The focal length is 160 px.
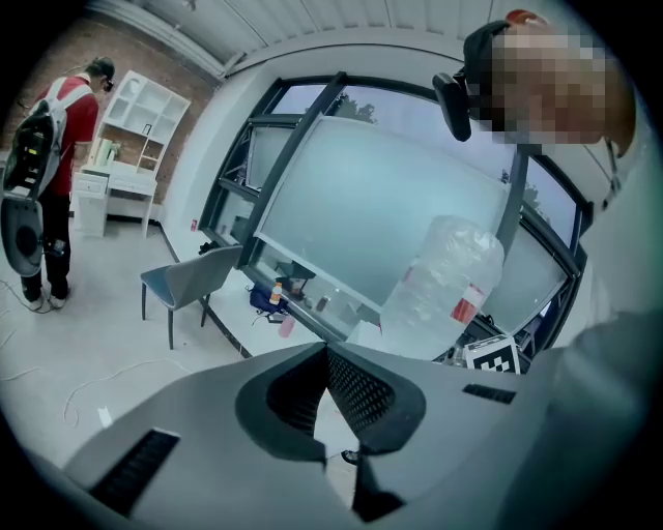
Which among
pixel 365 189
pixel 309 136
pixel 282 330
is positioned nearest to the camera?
pixel 282 330

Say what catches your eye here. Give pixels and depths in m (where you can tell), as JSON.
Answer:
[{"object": "bottle", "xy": [440, 285], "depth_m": 0.355}, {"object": "grey chair", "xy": [191, 278], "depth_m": 0.574}, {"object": "large window", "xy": [364, 208]}]

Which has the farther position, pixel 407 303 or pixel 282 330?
pixel 282 330

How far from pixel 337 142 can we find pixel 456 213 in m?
1.049

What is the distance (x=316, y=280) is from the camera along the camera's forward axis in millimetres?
1316

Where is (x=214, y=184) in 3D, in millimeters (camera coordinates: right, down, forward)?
(-1392, -989, 1546)

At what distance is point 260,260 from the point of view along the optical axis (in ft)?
5.012

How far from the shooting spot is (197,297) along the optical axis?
29.20 inches

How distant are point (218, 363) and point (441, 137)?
2290 millimetres

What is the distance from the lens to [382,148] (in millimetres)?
967

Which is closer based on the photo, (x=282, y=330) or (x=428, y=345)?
(x=428, y=345)

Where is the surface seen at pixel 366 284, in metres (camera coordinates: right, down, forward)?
(0.259, 0.131, 1.065)

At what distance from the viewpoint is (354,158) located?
1.046m

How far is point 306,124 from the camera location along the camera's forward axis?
1.101m

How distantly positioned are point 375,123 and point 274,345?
5.886 feet

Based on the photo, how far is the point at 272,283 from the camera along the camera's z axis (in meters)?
1.436

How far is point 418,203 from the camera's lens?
0.912 metres

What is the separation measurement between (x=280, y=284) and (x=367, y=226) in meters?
0.774
